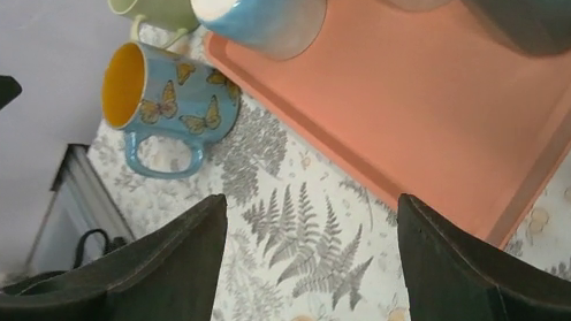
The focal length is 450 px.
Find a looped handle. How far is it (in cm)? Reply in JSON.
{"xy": [134, 138], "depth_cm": 42.4}
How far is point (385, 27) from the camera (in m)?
0.367
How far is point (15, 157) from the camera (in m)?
0.678
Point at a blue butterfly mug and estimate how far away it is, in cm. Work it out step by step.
Position in the image: (159, 92)
Edges: (101, 94), (223, 136)
Size in pixels = √((223 − 101)² + (136 − 94)²) = 129 px
Actual size ≈ 12.7 cm
Distance = focal length × actual size / size in pixels = 450 × 12.7 / 129 = 44.3 cm
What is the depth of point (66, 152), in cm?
72.8
